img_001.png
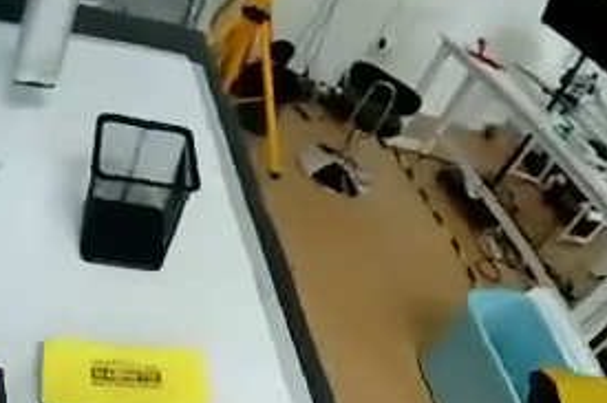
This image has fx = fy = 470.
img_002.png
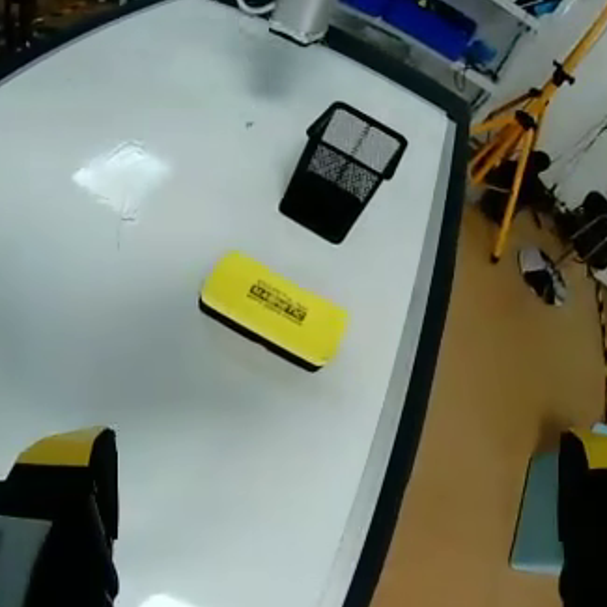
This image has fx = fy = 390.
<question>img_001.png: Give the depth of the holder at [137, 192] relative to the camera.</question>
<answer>31.5 centimeters</answer>
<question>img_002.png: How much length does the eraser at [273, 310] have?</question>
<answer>11.0 centimeters</answer>
